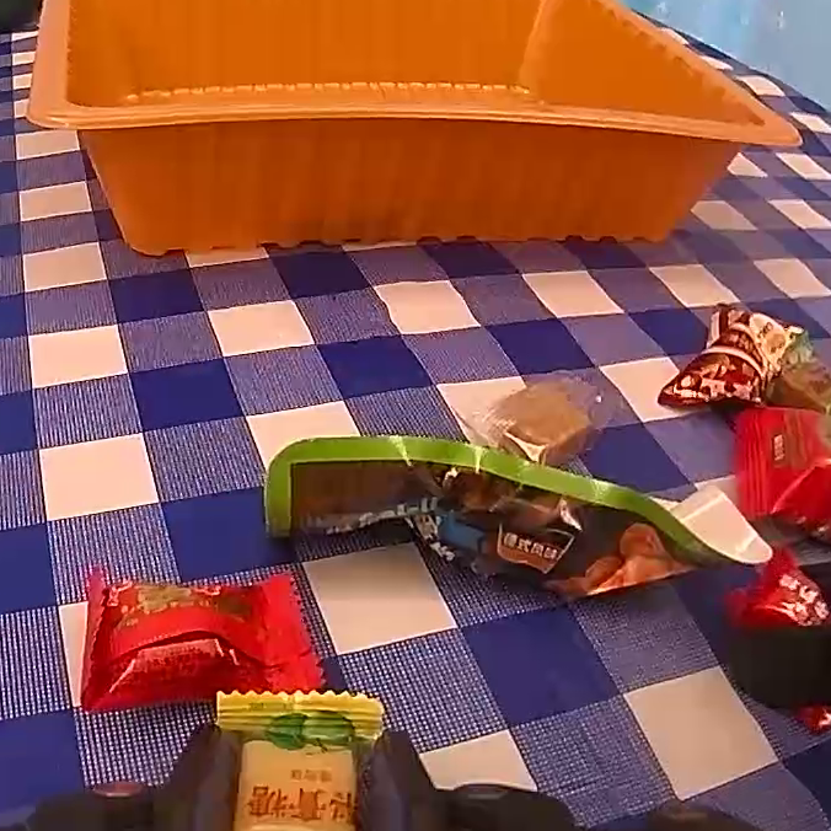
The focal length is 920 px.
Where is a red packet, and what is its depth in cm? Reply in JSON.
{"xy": [189, 638], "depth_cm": 17.5}
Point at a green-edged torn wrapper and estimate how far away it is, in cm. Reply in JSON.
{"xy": [492, 519], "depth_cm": 19.5}
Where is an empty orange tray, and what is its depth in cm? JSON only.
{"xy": [393, 107], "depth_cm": 25.9}
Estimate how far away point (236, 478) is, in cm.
23.3
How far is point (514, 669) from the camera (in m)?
0.19
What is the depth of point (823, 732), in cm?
18.2
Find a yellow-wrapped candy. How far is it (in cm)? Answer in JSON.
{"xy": [294, 802], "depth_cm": 14.2}
